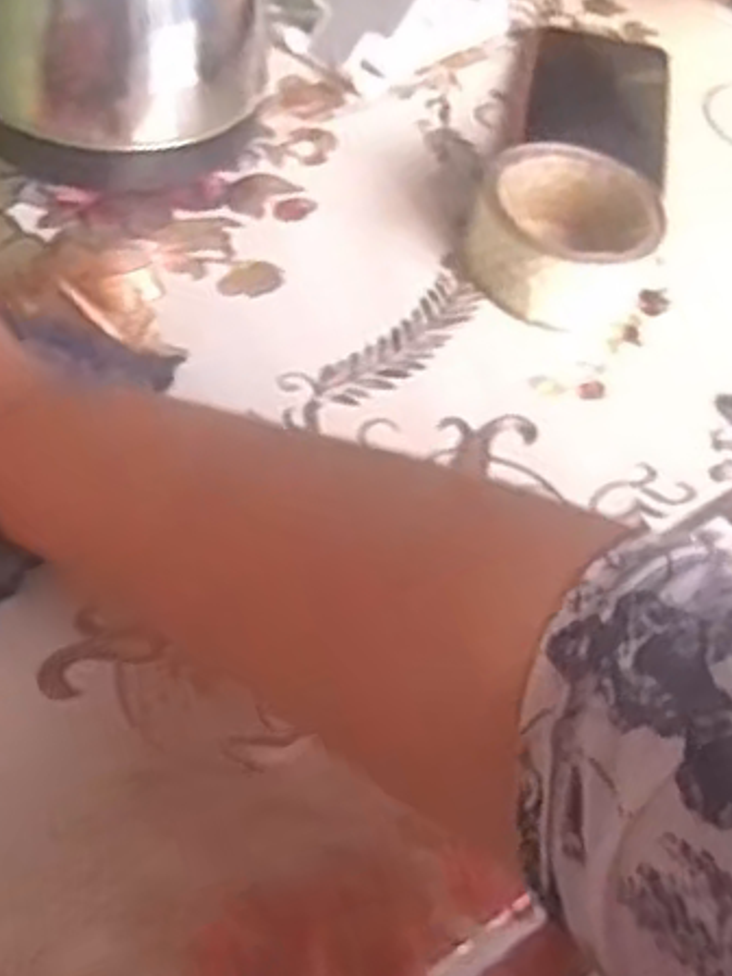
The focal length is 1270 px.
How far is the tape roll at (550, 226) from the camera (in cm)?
60.8
